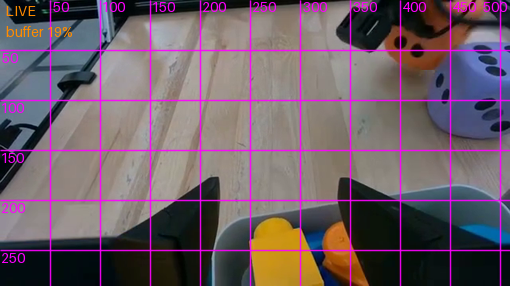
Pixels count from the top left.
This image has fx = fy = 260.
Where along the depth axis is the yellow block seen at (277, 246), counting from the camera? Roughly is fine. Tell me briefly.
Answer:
I'd say 0.14 metres.
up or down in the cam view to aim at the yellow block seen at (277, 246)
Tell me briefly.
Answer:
Should be down.
